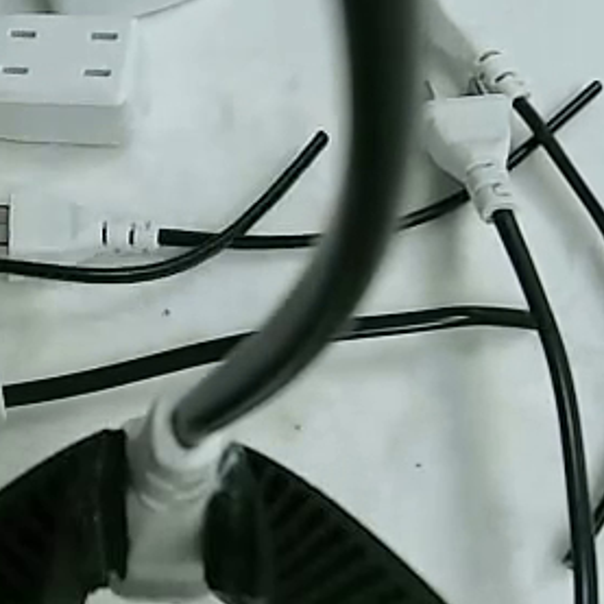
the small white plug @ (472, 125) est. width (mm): 18
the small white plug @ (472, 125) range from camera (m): 0.25
